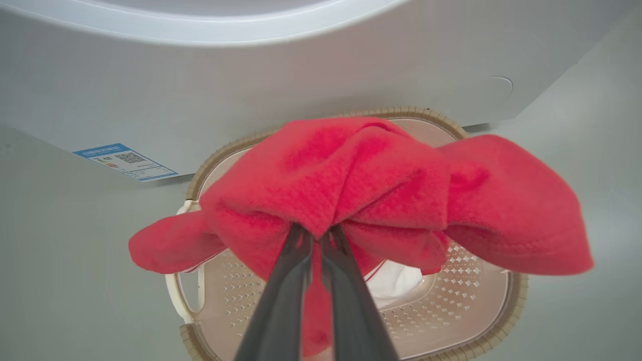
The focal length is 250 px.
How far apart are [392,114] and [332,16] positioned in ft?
0.345

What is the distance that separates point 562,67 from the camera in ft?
0.795

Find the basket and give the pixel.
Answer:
[501,331]

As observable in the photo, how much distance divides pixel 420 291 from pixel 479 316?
102 millimetres

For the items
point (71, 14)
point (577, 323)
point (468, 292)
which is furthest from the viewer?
point (577, 323)

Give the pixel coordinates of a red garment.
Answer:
(376, 190)

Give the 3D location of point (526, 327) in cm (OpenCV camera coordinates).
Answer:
(30.7, 20.1, 35.1)

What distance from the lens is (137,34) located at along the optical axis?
16.1 centimetres

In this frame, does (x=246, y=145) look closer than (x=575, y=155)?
Yes

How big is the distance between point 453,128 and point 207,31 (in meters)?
0.220

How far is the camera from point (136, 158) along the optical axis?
1.005 ft

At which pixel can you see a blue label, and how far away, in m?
[126,160], 0.308 m

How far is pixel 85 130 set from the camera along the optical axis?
239 mm

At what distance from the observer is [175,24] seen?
0.166m

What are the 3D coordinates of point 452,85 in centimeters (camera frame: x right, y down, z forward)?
(13.7, -11.1, 25.1)

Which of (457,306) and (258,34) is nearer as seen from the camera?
(258,34)

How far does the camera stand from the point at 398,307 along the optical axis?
0.999 feet

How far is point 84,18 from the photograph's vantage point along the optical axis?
14.8cm

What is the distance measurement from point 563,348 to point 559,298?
0.074 metres

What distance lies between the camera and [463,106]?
0.292 metres
